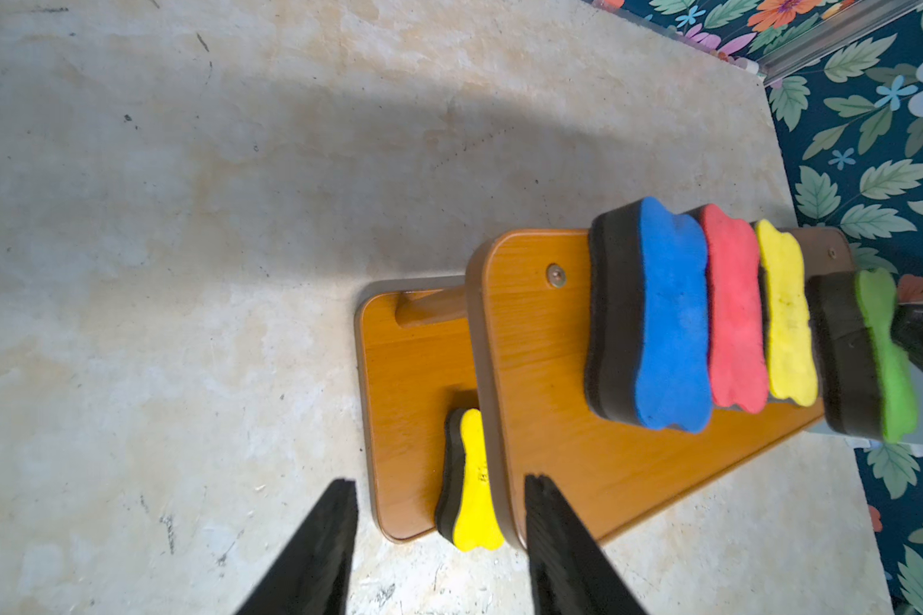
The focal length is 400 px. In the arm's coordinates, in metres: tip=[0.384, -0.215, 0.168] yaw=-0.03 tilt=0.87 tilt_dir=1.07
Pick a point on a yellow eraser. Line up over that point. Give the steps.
Yellow eraser: at (791, 366)
Going straight down, the gripper lands at: (317, 437)
Error right in the picture ≈ 0.151 m
Error up in the picture ≈ 0.033 m
Picture right, in the arm's axes = (cos(yaw), sin(yaw)) = (cos(-0.03), sin(-0.03)) = (1.000, -0.030)
Picture up, in the arm's axes = (-sin(yaw), cos(yaw)) = (0.030, 1.000)
Move = error right · picture right + error up · picture up = 0.151 · (1.000, -0.030) + 0.033 · (0.030, 1.000) = (0.152, 0.028) m
New position = tip + move = (0.384, -0.215) + (0.152, 0.028) = (0.536, -0.187) m
Distance to move = √(0.152² + 0.028²) = 0.155 m
Lined up before the move (within 0.02 m)? 0.155 ≥ 0.02, so no
